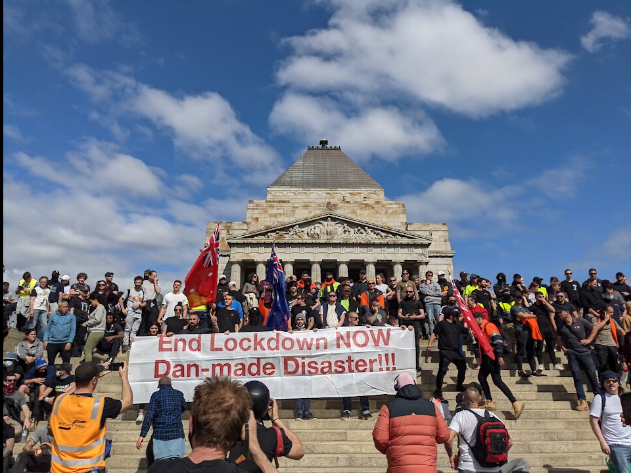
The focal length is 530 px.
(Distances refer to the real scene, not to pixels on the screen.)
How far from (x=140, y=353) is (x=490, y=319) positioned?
802cm

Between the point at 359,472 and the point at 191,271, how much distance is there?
5.89 m

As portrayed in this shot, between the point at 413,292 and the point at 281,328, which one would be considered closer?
the point at 281,328

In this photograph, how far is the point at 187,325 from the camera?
1065 centimetres

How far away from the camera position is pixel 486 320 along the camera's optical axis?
9.84m

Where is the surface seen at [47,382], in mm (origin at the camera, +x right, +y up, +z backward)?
(-4572, -2486, -8998)

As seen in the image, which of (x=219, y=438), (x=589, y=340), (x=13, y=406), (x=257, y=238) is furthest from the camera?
(x=257, y=238)

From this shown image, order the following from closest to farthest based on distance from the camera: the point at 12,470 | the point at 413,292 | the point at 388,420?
the point at 388,420 < the point at 12,470 < the point at 413,292

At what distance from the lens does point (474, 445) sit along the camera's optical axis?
5104mm

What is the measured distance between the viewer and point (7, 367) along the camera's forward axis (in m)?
8.49

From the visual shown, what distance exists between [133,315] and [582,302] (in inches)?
410

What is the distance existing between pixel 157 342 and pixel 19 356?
2481 millimetres

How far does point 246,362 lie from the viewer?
9547 mm

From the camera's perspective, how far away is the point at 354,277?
3948 centimetres

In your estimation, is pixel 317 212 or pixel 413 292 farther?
pixel 317 212

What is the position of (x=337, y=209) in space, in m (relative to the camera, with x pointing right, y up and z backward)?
(1.75, 2.16, -41.68)

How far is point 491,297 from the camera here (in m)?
12.9

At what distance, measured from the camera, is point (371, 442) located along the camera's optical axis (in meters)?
8.28

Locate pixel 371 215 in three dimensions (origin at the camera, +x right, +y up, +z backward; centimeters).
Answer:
(441, 164, -4169)

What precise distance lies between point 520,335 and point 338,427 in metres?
4.60

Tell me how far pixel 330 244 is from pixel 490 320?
26016 mm

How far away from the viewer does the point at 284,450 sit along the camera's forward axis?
3.60 metres

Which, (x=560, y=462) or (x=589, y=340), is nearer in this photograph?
(x=560, y=462)
